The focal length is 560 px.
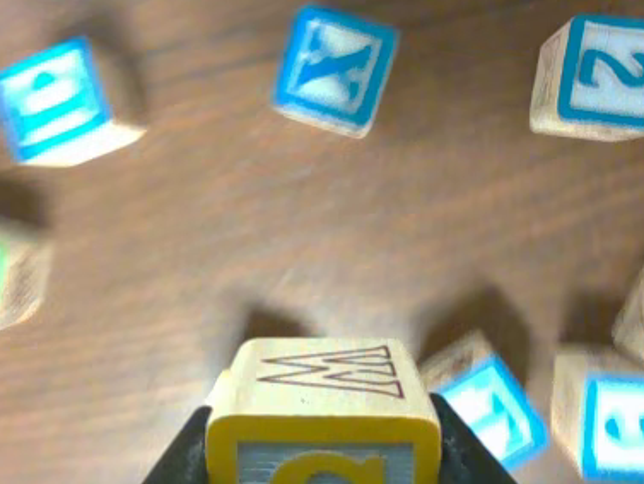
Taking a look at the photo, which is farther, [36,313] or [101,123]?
[36,313]

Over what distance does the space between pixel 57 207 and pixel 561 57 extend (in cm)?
18.3

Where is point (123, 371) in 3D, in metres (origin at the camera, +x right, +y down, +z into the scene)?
(-0.078, 0.051, 0.215)

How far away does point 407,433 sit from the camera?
7.6 cm

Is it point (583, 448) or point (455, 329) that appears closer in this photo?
point (583, 448)

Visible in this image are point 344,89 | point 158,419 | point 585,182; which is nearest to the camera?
point 344,89

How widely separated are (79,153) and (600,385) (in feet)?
0.61

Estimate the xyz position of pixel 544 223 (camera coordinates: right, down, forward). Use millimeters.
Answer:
(76, -6, 192)

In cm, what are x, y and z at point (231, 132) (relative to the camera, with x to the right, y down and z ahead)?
(-3.3, -4.0, 20.1)

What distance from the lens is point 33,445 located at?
0.730ft

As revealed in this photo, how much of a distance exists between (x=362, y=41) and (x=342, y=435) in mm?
122

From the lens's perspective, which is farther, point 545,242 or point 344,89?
point 545,242

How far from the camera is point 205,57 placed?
19.9 cm

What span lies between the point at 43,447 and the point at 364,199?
165 millimetres

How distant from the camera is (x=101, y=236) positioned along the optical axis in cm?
21.0

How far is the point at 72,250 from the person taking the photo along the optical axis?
21.2cm

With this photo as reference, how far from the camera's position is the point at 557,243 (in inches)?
7.58

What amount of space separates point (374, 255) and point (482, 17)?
8.8cm

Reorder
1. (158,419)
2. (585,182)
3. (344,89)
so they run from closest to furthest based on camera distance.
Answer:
(344,89), (585,182), (158,419)

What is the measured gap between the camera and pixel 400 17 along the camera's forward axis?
19.1 centimetres

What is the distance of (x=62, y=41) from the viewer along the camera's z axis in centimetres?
20.4

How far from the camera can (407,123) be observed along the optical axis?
19.4 centimetres

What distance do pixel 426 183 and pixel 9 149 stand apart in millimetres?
159
